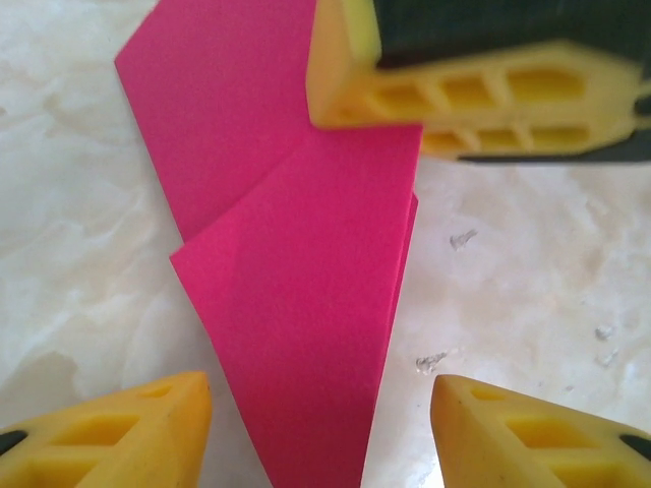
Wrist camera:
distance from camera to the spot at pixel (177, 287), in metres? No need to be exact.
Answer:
About 0.14 metres
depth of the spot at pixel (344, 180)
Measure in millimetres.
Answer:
About 93 millimetres
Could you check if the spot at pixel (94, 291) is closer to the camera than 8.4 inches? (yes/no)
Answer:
Yes
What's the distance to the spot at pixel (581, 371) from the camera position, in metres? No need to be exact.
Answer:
About 0.16 metres
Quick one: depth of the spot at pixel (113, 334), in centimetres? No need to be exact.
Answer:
About 13 centimetres
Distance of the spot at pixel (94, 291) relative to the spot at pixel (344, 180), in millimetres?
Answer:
About 93 millimetres
